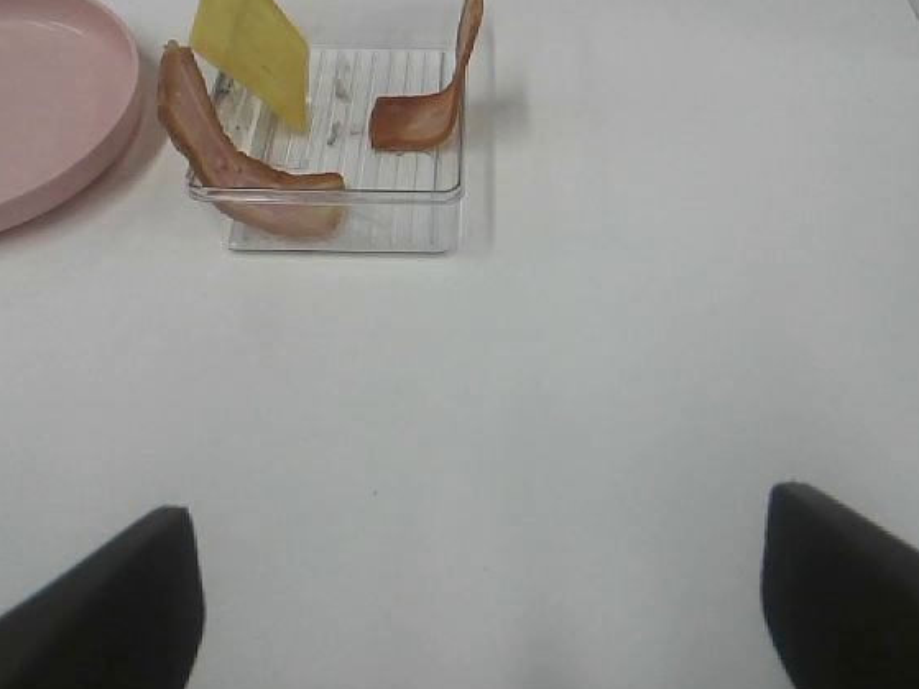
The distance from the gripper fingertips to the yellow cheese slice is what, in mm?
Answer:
Roughly 406 millimetres.
